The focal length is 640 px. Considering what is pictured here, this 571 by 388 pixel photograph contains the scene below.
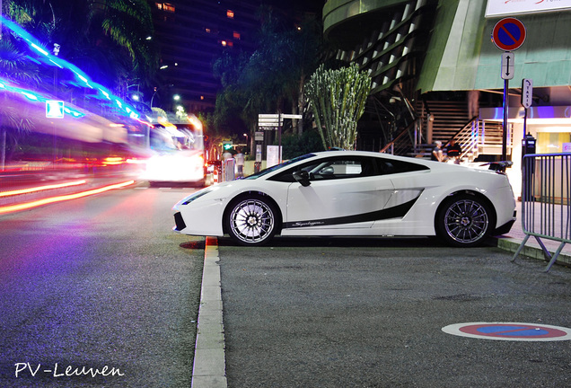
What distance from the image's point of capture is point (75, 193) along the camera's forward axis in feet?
72.3

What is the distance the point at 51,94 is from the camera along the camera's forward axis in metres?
34.6

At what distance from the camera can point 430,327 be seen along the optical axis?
4746 millimetres

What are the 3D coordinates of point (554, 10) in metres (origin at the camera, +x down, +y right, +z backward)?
(-7.03, 10.30, -24.62)

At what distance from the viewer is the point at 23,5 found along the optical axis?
109 feet

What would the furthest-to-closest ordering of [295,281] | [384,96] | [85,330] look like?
[384,96]
[295,281]
[85,330]

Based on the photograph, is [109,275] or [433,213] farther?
[433,213]

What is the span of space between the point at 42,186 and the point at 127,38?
52.9 ft

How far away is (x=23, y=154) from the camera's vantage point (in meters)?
50.7

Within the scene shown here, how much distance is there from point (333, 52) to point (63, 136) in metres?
23.1

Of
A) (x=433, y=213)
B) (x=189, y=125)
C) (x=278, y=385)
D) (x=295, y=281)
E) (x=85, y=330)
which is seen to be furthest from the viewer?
(x=189, y=125)

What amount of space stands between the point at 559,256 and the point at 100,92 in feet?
114

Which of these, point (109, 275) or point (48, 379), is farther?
point (109, 275)

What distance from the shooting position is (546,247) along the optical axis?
855 cm

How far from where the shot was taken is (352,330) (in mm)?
4633

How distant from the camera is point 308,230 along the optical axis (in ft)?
30.0

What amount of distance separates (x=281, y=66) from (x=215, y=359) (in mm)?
48399

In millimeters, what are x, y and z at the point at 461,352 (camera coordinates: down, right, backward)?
(1010, 1124, -4098)

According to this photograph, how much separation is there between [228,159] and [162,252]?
14.6 m

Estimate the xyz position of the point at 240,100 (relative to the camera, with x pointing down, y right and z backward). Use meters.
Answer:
(-8.47, -4.09, -58.06)

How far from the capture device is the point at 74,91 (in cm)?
3947

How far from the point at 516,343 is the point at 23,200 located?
15.9 m

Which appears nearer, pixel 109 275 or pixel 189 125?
pixel 109 275
